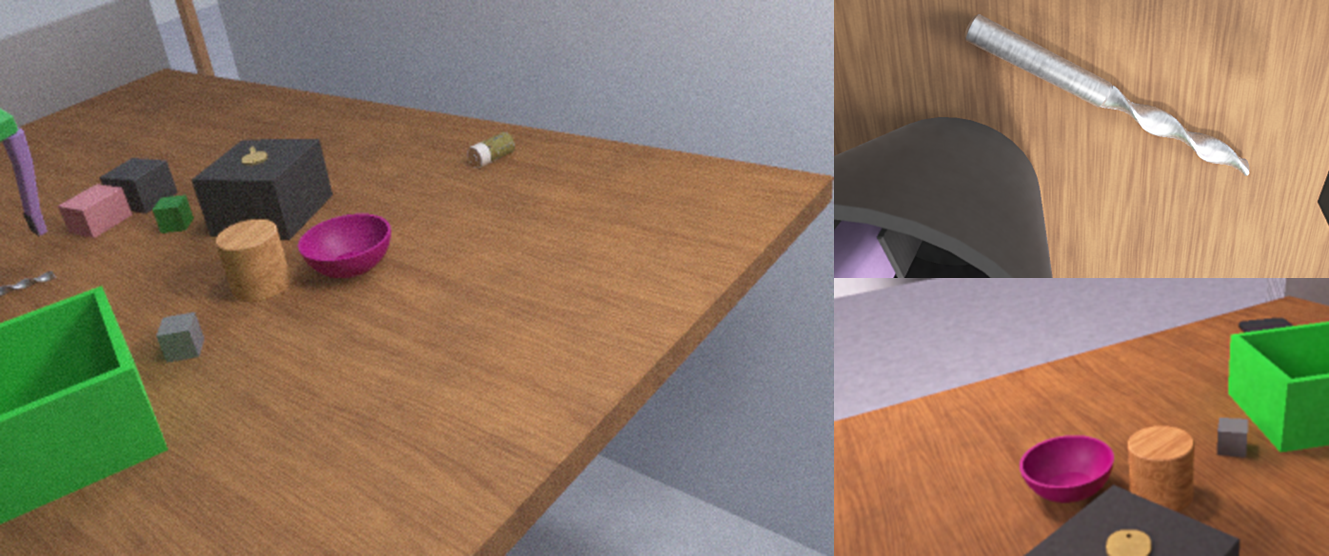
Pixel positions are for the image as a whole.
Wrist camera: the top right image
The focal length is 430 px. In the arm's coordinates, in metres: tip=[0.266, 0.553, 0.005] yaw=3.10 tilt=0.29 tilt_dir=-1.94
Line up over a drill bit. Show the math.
Drill bit: pixel (1092, 88)
Spot straight below the gripper: (1119, 125)
Error right in the image ≈ -0.010 m
Error up in the image ≈ 0.018 m
Image right, in the arm's axes = (cos(yaw), sin(yaw)) = (cos(3.10), sin(3.10)) = (-0.999, 0.042)
Image up, in the arm's axes = (-sin(yaw), cos(yaw)) = (-0.042, -0.999)
Move = error right · image right + error up · image up = -0.010 · (-0.999, 0.042) + 0.018 · (-0.042, -0.999) = (0.009, -0.018) m
Goal = tip + move = (0.266, 0.553) + (0.009, -0.018) = (0.275, 0.535) m
Distance to move = √(0.009² + (-0.018)²) = 0.02012 m
Lined up before moving (within 0.02 m)? 0.02012 ≥ 0.02, so no
